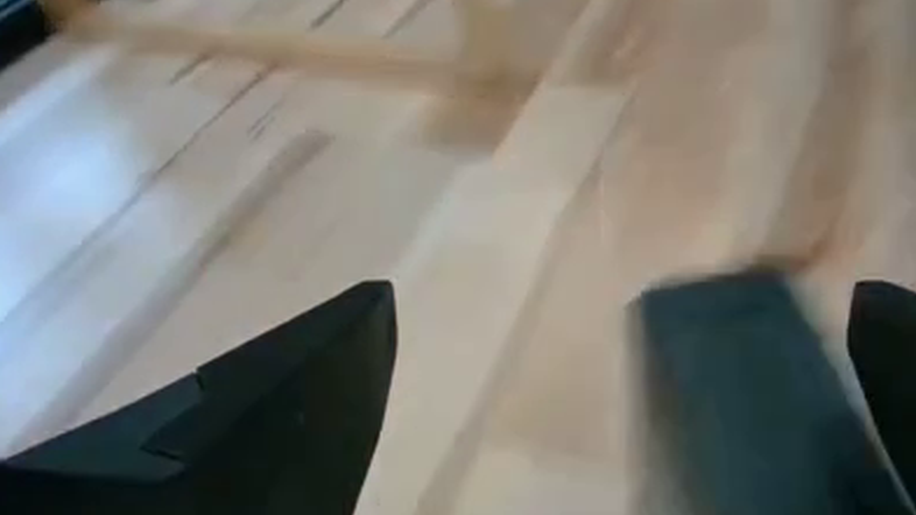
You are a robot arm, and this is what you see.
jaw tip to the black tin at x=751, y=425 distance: 2.6 cm.
